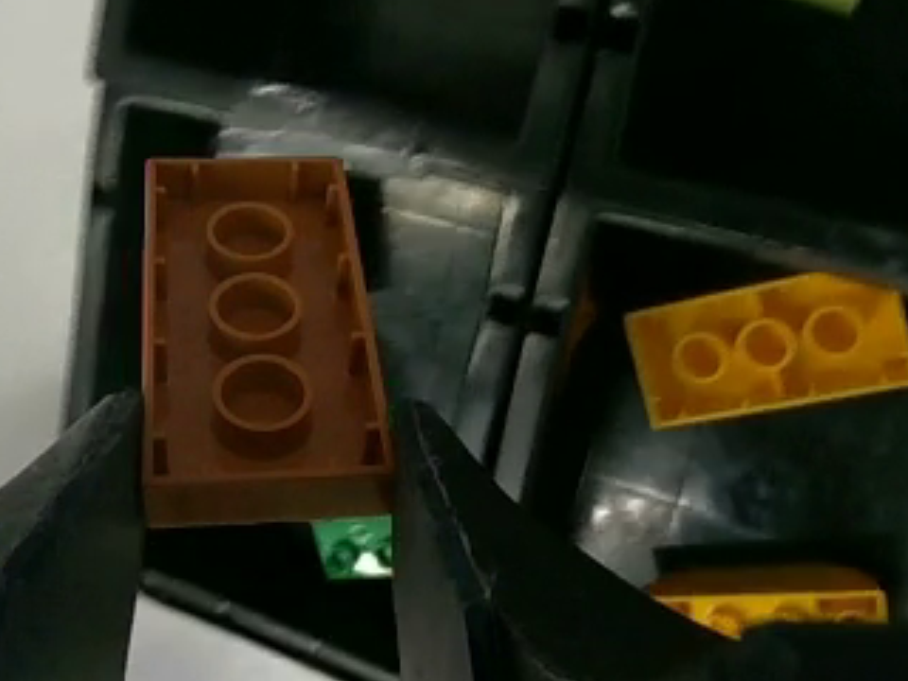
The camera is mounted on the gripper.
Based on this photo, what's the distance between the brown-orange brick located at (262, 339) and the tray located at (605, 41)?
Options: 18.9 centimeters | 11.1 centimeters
11.1 centimeters
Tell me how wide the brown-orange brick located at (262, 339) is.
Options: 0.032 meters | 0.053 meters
0.032 meters
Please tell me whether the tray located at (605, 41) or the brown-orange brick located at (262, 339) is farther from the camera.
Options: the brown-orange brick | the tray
the tray
